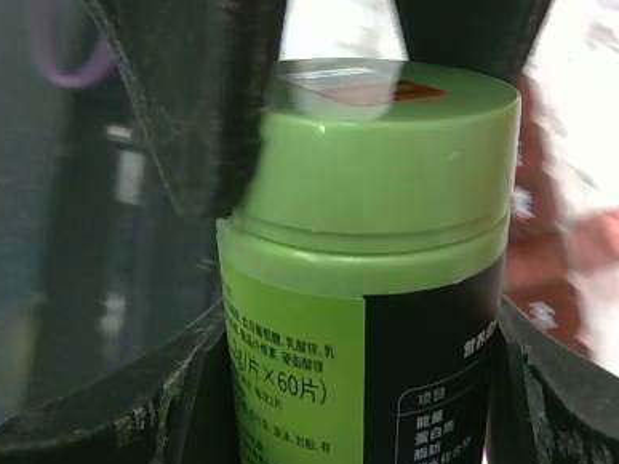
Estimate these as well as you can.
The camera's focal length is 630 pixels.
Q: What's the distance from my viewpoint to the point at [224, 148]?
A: 8.1 centimetres
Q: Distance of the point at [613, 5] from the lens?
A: 33.4 centimetres
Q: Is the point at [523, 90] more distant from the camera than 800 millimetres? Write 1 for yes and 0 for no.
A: 0
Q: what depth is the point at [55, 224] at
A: 43.9 centimetres
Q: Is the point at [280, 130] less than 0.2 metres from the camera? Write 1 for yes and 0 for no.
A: 1
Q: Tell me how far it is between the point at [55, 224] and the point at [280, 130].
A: 39.3 centimetres
